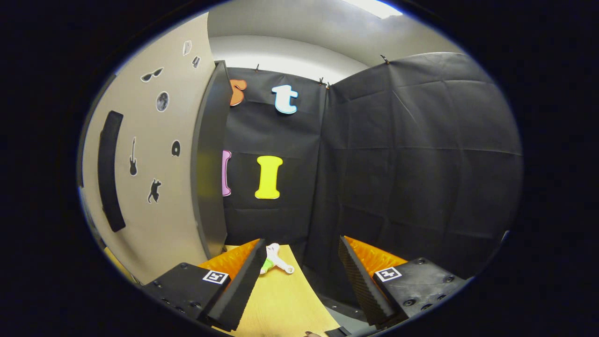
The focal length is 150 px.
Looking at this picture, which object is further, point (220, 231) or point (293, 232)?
point (293, 232)

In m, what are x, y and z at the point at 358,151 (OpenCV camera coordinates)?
(0.261, -0.105, 0.632)

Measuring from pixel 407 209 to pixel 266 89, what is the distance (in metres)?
0.937

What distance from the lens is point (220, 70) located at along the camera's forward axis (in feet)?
0.894

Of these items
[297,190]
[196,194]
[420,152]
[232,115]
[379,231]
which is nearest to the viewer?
[196,194]

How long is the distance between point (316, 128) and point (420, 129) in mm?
606

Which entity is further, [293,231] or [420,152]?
[293,231]

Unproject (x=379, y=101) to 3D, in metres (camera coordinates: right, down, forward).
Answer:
(0.332, -0.341, 0.503)

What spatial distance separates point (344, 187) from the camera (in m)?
0.702

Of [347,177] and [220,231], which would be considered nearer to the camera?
[220,231]

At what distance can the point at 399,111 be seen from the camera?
425mm

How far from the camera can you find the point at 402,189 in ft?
1.420

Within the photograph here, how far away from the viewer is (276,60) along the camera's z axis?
72.6cm

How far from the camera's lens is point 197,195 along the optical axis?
270 millimetres

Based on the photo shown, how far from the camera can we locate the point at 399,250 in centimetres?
39.4

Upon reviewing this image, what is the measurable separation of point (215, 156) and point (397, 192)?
0.620 metres

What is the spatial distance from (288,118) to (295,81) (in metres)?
0.306

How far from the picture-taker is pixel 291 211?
851 mm

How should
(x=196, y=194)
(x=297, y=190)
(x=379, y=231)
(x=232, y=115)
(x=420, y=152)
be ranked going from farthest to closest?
(x=297, y=190) > (x=232, y=115) > (x=379, y=231) > (x=420, y=152) > (x=196, y=194)

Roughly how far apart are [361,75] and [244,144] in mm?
734

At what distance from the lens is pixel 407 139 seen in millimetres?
414

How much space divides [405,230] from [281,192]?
2.109ft

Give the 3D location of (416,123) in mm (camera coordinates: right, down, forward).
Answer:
(394, -190, 372)
